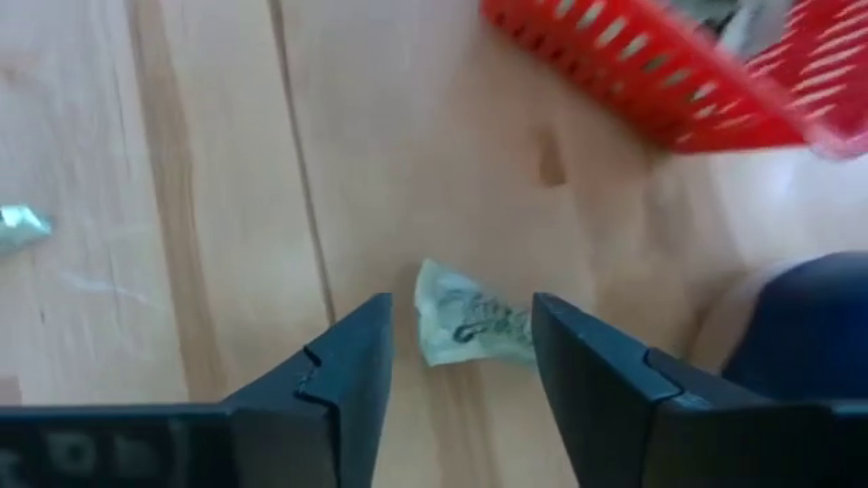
Self-check: in my camera frame, up or down to aim at the crumpled sachet near 469,330? -> down
How much more forward travel do the fingers need to be level with the crumpled sachet near 469,330 in cm? -> 2
